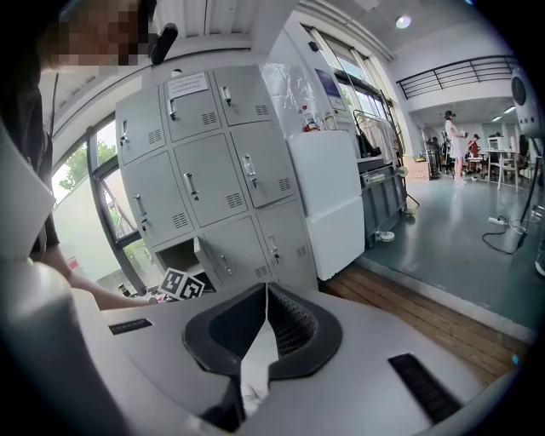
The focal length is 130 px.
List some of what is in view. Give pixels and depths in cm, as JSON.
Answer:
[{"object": "lockers", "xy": [213, 170], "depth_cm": 57.9}]

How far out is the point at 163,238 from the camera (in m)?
0.538

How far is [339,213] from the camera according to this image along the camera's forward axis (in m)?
0.797

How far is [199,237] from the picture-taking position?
605 mm

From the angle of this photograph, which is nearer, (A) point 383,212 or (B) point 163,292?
(B) point 163,292

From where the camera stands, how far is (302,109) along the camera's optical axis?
0.734m

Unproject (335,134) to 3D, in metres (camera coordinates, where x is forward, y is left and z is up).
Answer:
(0.712, -0.428, 0.554)

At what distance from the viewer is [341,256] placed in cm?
87.8

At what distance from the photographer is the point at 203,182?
1.881 ft

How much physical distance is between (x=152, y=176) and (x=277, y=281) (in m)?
0.927

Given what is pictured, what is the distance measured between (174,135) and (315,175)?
2.605 ft

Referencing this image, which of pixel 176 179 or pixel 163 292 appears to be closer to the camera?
pixel 163 292

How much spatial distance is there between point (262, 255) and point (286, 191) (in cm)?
39.9

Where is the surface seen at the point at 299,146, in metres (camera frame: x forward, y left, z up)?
(0.660, -0.163, 0.403)

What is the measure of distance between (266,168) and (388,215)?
136.4cm

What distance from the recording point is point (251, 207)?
0.672m

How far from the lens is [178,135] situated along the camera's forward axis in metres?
0.488

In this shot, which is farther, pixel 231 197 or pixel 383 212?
pixel 383 212
